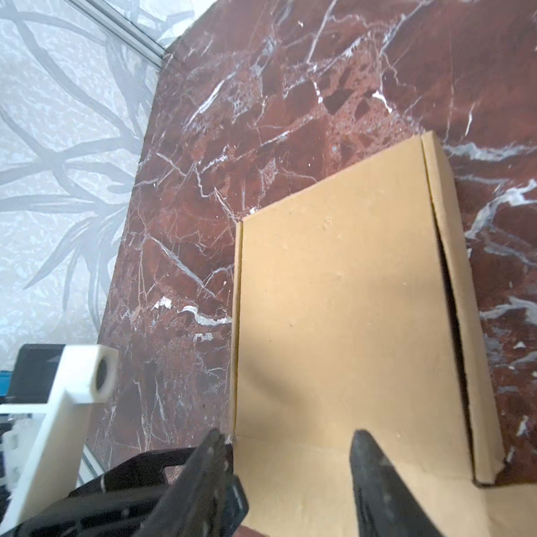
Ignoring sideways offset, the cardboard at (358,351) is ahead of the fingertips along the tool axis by 6.3 cm.
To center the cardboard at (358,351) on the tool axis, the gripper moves 4.2 cm right and 2.1 cm down.
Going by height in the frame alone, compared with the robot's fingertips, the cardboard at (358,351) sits higher.
